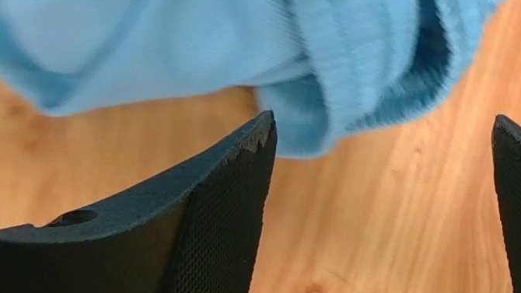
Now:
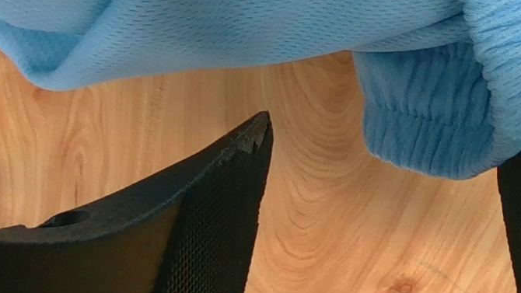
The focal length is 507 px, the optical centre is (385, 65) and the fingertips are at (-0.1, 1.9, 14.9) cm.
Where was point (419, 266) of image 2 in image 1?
[323, 272]
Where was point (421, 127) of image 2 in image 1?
[300, 132]
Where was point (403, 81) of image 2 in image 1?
[285, 103]
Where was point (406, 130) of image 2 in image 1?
[291, 129]
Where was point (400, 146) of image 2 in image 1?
[288, 141]
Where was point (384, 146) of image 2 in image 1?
[282, 147]
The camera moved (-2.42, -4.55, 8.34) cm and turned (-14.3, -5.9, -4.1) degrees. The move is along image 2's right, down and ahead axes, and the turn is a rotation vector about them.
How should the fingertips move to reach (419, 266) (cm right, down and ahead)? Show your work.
Match in image 1: (323, 272)
Lens distortion: small
Corrected for the turn = (323, 272) rotated by (14.3, 5.9, 4.1) degrees = (369, 132)
Disparity in y = 132 - 266 = -134 px
Pixels from centre = 132 - 65 = 67 px
Depth = (focal length × move down - pixels from centre × move ahead) / disparity = (507 × (-4.55) - 67 × 8.34) / (-134) = (-2306.85 - 558.78) / (-134) = -2865.63 / (-134) = 21.4 cm
Right of the camera = (x - centre x) × depth / focal length = (419 - 385) × 21.4 / 507 = 1.4 cm
Down from the camera = (y - centre y) × depth / focal length = (266 - 65) × 21.4 / 507 = 8.5 cm
Offset = (right, down, depth) - fingertips = (1.4, 8.5, 21.4) - (-0.1, 1.9, 14.9) = (1.5, 6.6, 6.5) cm
If I closed now, would that point be between the fingertips? no
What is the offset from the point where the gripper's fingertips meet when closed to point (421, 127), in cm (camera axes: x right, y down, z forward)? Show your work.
Match in image 1: (300, 132)
Lens distortion: small
Corrected for the turn = (300, 132) rotated by (14.3, 5.9, 4.1) degrees = (353, 0)
Disparity in y = 0 - 127 = -127 px
Pixels from centre = 0 - 65 = -65 px
Depth = (focal length × move down - pixels from centre × move ahead) / disparity = (507 × (-4.55) - (-65) × 8.34) / (-127) = (-2306.85 - (-542.1)) / (-127) = -1764.75 / (-127) = 13.9 cm
Right of the camera = (x - centre x) × depth / focal length = (421 - 385) × 13.9 / 507 = 1.0 cm
Down from the camera = (y - centre y) × depth / focal length = (127 - 65) × 13.9 / 507 = 1.7 cm
Offset = (right, down, depth) - fingertips = (1.0, 1.7, 13.9) - (-0.1, 1.9, 14.9) = (1.1, -0.2, -1.0) cm
If I closed now, would that point be between the fingertips? yes
